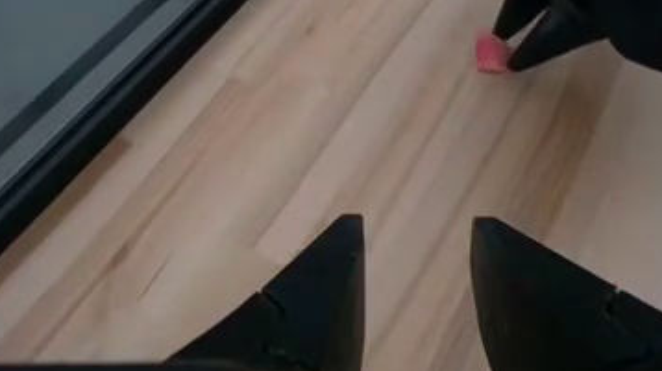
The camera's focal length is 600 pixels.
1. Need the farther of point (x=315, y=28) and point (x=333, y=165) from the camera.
point (x=315, y=28)
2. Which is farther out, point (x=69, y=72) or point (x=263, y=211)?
point (x=69, y=72)
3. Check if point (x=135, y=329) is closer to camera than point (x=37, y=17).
yes
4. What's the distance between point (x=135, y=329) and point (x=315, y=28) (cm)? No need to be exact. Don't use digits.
twenty-four centimetres
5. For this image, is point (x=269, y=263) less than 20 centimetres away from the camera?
no
